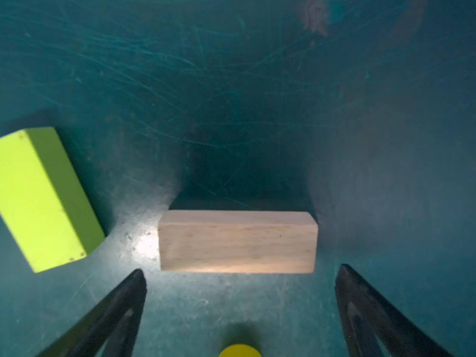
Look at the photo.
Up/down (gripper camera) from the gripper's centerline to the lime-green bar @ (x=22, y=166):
up
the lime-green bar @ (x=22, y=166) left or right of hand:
left
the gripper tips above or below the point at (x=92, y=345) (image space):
above
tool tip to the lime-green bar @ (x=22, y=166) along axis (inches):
0.7
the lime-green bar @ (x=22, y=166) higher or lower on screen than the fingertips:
higher
